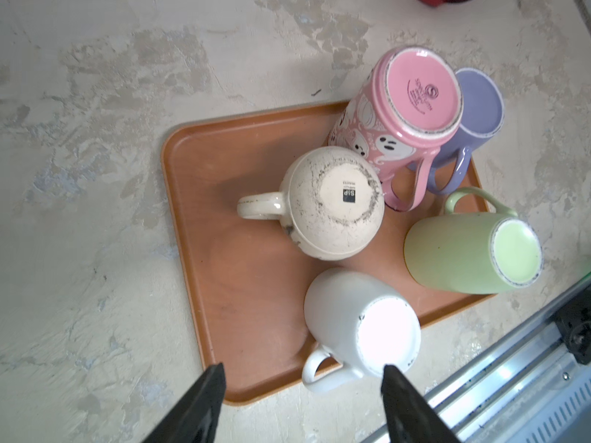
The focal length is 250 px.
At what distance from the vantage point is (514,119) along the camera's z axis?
1.214 ft

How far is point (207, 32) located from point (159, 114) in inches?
4.47

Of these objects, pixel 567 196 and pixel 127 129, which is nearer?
pixel 127 129

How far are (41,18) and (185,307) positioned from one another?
0.322 meters

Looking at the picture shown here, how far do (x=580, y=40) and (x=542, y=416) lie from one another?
0.582 meters

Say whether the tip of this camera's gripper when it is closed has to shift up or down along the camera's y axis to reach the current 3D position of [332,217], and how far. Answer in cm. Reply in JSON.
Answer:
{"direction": "up", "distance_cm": 5.1}

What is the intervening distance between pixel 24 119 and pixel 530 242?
19.19 inches

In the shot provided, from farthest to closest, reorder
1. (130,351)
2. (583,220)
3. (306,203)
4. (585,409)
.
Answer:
(583,220), (585,409), (130,351), (306,203)

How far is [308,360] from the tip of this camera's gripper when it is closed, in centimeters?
17.3

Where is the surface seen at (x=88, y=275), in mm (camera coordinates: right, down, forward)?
(-196, 48, 243)

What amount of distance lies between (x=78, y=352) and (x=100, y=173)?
0.520 ft

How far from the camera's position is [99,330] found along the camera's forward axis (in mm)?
240

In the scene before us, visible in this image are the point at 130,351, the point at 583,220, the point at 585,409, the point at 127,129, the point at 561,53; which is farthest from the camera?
the point at 561,53

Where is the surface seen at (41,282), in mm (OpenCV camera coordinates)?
(-232, 52, 236)

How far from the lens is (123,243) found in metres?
0.252

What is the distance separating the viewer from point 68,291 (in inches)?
9.41

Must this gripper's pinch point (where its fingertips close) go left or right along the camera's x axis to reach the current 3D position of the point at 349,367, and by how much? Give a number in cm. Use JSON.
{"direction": "right", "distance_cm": 3.9}

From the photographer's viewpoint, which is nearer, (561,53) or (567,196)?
(567,196)

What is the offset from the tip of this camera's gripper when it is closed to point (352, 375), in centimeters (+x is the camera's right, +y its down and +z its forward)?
(4.2, 6.1, 9.5)

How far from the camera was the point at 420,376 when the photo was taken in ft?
0.961

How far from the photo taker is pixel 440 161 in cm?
28.2

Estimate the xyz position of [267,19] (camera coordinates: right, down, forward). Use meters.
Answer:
(-0.035, -0.242, 0.310)

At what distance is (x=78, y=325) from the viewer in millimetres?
237

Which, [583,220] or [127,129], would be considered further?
[583,220]

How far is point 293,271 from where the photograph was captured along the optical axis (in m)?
0.276

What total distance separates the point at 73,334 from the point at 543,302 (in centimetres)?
55.8

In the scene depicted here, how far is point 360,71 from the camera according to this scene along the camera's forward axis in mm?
327
